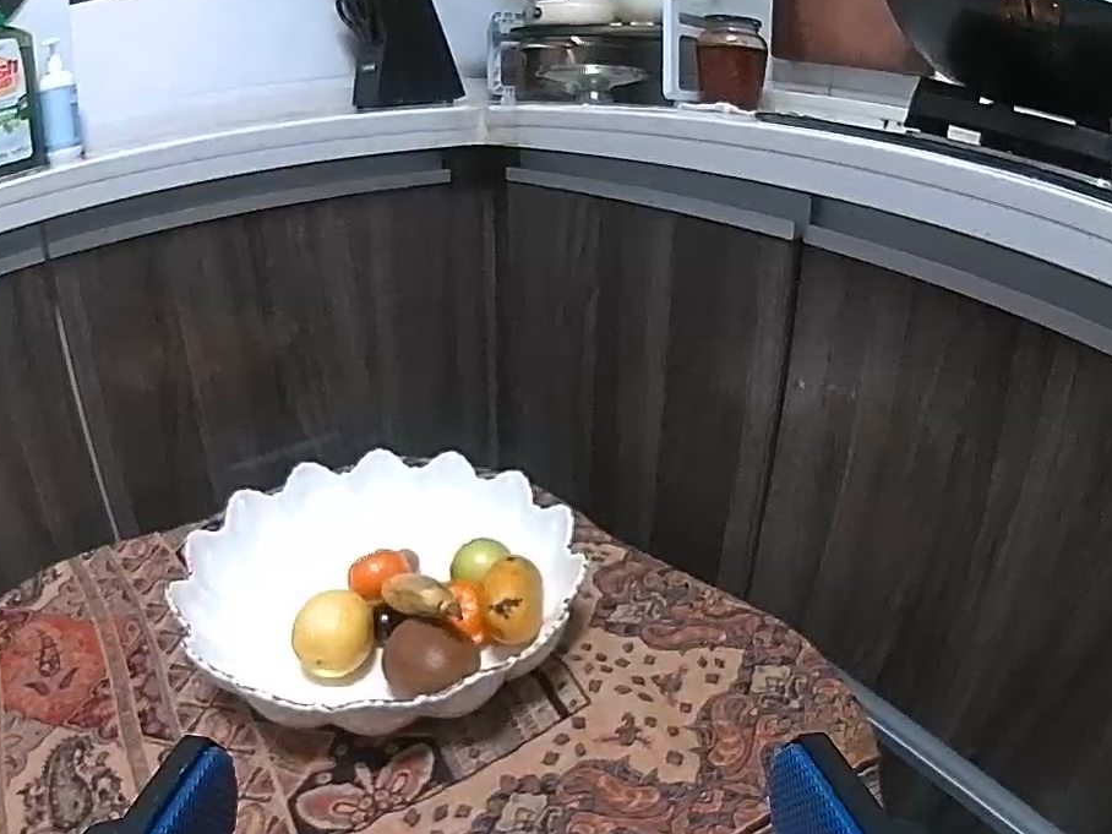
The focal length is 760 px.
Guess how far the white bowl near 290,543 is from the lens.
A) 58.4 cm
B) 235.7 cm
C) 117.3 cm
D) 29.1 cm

A

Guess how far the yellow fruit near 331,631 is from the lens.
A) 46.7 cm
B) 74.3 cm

A

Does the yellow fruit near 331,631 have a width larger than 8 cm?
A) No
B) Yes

A

